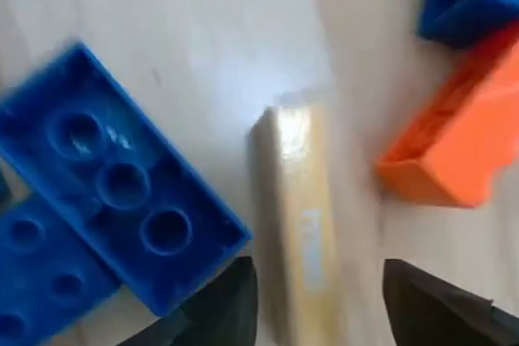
Input: Vertically, in the gripper's view, how far is the tan bar located at <301, 241> from the jaws' center line, in centimetres? Return JSON. Count down as positive.
Output: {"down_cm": -1.0}
Input: Vertically, in the gripper's view, how far is the orange brick located at <487, 99> from the jaws' center line, in centimetres? Return JSON. Positive means down.
Output: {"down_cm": -4.6}
